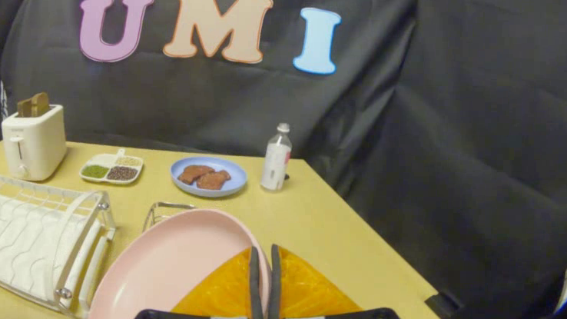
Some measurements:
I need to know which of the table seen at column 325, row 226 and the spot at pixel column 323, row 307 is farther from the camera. the table seen at column 325, row 226
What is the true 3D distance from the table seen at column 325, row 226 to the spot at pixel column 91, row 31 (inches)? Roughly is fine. 42 inches
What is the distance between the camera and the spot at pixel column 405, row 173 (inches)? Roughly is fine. 38 inches
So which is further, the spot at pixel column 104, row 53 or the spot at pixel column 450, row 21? the spot at pixel column 450, row 21
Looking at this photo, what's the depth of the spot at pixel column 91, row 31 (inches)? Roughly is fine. 23 inches
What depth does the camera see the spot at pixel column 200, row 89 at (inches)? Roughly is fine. 33 inches
